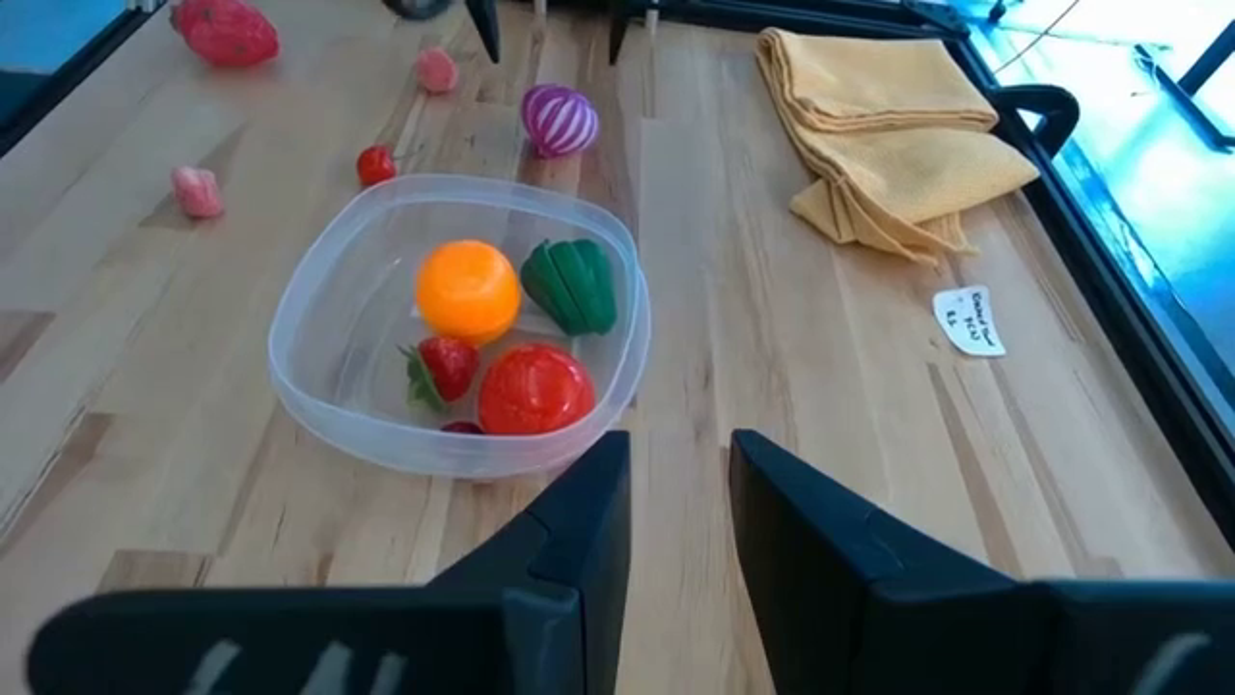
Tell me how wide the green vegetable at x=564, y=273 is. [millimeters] 46
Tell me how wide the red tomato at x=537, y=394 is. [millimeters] 51
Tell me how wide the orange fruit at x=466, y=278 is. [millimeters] 51
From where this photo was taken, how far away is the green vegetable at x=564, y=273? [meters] 0.331
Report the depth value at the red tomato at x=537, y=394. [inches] 11.2
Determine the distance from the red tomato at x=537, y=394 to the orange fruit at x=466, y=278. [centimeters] 7.0
